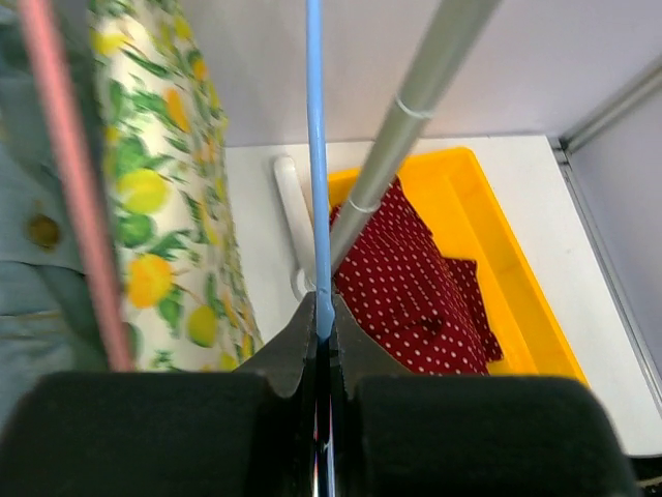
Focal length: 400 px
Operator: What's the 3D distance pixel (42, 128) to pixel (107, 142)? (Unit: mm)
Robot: 64 millimeters.
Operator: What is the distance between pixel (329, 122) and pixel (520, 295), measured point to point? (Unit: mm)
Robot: 354 millimeters.
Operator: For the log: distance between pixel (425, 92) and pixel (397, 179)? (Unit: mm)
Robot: 357 millimeters.
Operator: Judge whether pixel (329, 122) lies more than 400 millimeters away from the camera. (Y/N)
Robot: Y.
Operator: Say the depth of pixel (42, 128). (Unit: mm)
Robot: 218 millimeters.
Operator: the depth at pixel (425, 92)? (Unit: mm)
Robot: 176 millimeters.
